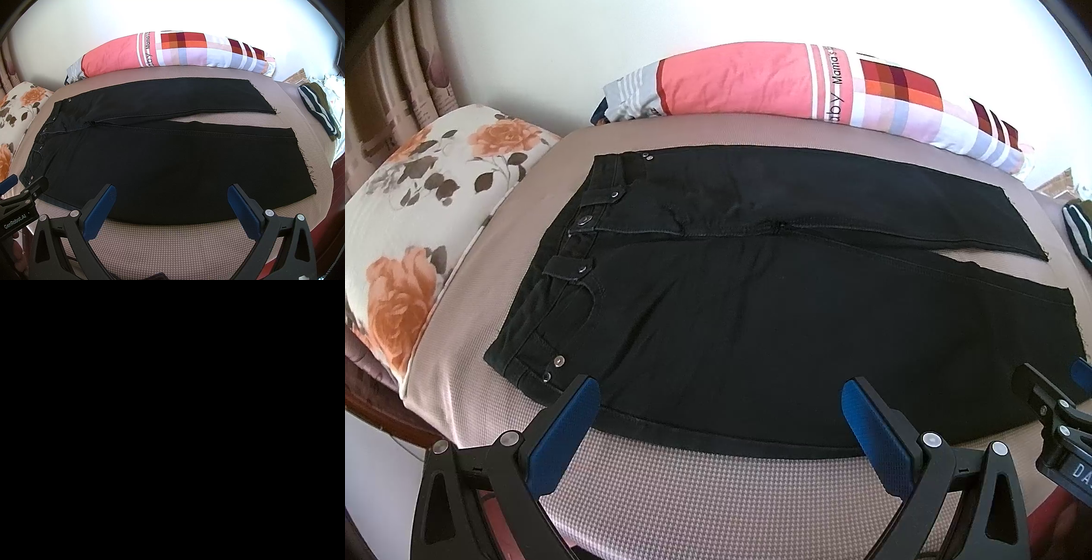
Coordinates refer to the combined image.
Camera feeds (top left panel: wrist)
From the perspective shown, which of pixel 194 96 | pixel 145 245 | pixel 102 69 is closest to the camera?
pixel 145 245

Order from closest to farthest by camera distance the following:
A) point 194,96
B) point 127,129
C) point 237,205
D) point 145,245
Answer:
1. point 237,205
2. point 145,245
3. point 127,129
4. point 194,96

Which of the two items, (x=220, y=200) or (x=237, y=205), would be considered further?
(x=220, y=200)

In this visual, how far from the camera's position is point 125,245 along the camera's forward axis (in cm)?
14.1

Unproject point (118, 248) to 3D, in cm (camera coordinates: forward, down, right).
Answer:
(13.7, 14.6, -7.7)

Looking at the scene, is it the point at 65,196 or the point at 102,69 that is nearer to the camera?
the point at 65,196

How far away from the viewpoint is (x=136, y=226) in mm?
160

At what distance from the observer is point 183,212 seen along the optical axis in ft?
0.557

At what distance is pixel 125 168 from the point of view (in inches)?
8.49

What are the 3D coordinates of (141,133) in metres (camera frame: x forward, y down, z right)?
(0.259, -0.025, -0.061)

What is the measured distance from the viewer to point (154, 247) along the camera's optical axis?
0.459 feet

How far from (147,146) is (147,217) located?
0.125m

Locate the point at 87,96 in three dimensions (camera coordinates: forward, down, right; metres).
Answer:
(0.368, -0.173, -0.291)

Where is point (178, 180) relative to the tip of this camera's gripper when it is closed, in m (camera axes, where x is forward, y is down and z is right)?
(0.071, 0.015, 0.010)

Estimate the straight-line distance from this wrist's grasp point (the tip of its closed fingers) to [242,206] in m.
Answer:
0.071

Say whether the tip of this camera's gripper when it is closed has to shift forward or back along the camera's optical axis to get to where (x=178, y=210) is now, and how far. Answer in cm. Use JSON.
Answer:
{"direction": "forward", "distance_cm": 4.2}

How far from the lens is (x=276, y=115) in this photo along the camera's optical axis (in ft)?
0.952

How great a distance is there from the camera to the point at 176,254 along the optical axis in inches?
5.20

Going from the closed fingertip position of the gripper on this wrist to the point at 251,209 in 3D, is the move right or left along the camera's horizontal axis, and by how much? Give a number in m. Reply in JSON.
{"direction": "right", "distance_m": 0.050}

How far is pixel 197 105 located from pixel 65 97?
0.540 m

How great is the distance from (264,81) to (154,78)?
1.526 ft

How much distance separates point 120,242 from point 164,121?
9.40 inches

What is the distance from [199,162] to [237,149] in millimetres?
81

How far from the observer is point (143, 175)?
0.208 m

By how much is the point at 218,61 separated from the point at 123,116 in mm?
429

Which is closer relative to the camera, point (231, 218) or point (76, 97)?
point (231, 218)

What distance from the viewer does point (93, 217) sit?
66 millimetres
